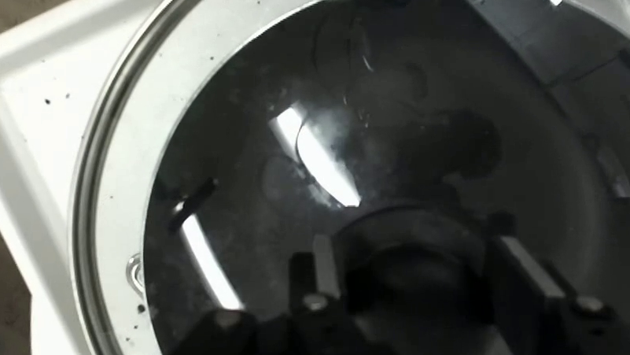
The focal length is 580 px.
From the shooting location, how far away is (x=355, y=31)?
19.6cm

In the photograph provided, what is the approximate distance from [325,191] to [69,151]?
230 mm

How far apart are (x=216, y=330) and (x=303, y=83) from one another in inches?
4.21

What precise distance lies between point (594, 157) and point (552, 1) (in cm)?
5.3

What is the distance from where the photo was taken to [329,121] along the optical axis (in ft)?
0.643

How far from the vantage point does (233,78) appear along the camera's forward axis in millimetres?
200

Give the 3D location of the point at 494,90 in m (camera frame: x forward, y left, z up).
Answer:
(0.193, -0.059, 0.028)

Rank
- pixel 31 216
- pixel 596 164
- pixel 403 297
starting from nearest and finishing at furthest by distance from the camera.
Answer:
pixel 403 297, pixel 596 164, pixel 31 216

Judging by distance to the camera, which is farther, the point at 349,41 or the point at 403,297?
the point at 349,41

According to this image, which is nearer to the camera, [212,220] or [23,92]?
[212,220]

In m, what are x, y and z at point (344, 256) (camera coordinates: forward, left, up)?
(0.152, -0.008, -0.021)

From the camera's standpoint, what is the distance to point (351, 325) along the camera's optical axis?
0.116m

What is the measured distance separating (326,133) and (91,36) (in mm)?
214

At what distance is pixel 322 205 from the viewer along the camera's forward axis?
19.5 cm

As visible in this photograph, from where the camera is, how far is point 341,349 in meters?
0.101

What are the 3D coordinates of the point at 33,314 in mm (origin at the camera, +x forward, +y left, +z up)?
(392, 195, -95)

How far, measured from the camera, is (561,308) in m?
0.127

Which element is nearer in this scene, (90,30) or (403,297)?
(403,297)

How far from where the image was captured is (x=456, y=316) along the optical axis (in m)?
0.147

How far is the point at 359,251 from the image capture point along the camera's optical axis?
155mm

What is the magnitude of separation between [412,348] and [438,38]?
10.3 centimetres

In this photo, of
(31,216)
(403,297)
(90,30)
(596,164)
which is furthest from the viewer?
(31,216)

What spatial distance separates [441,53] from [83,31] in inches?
9.19
